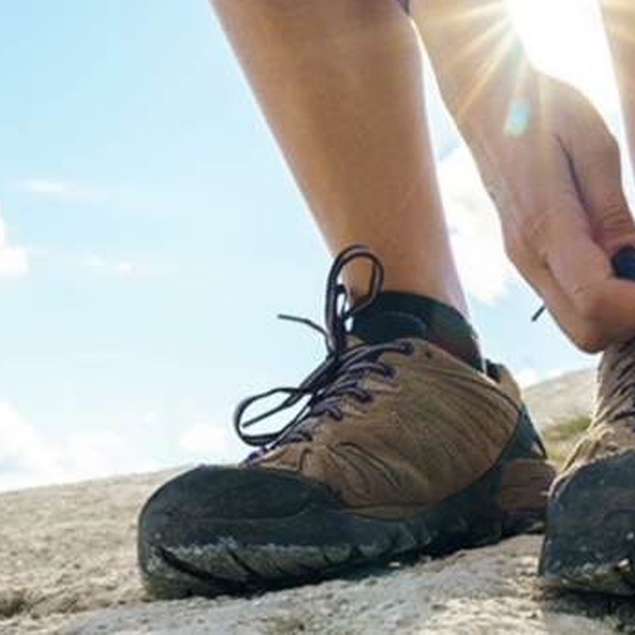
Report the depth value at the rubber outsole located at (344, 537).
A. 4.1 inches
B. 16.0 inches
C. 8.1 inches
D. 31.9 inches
D.
